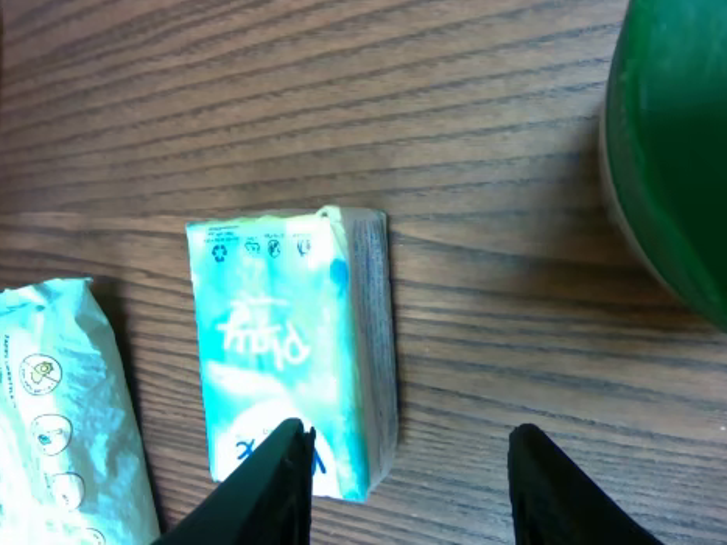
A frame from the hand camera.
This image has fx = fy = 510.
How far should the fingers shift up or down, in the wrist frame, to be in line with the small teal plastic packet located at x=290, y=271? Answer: I'd say 1.8 cm up.
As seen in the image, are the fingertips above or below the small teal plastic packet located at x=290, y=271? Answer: The fingertips appear below the small teal plastic packet located at x=290, y=271 in the image.
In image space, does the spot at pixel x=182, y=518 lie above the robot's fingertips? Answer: No.
